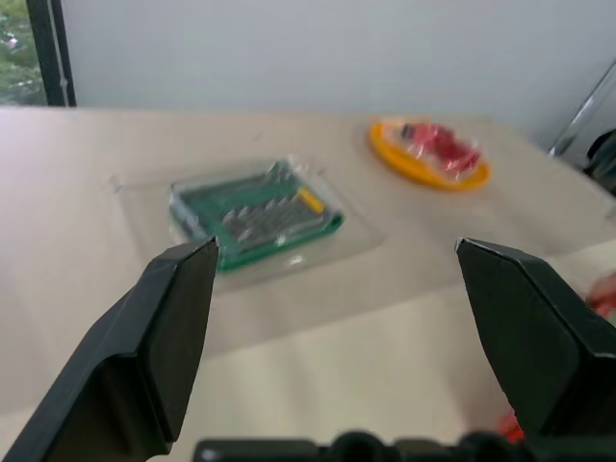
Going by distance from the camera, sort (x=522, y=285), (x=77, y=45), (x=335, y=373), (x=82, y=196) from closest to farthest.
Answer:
(x=522, y=285) → (x=335, y=373) → (x=82, y=196) → (x=77, y=45)

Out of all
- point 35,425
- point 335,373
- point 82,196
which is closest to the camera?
point 35,425

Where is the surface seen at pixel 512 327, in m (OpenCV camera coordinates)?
(0.042, 0.020, 0.078)

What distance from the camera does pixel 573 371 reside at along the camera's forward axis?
0.062m

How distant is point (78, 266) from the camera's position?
0.297m

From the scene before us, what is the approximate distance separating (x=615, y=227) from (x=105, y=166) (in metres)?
0.715

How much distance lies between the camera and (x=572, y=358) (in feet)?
0.203

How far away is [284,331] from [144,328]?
246 mm

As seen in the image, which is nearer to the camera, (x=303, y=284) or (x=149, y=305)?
(x=149, y=305)

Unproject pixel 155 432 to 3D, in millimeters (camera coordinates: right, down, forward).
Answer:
(-28, 36, 68)

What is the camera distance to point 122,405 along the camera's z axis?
61 mm

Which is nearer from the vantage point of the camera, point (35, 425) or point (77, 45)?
point (35, 425)

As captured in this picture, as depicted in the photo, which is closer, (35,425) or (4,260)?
(35,425)

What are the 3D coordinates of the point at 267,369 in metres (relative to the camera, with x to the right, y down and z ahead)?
(-0.029, 0.098, 0.272)

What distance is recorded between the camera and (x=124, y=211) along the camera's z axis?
35.0cm

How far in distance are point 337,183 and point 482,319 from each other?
15.30 inches

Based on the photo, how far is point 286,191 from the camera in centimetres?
40.4

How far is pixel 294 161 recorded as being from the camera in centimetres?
48.2

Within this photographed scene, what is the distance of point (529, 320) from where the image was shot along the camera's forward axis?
7.2 cm

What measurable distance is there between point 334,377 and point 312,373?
17 millimetres

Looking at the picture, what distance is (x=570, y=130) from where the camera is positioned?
1.143m

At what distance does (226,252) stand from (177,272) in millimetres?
248
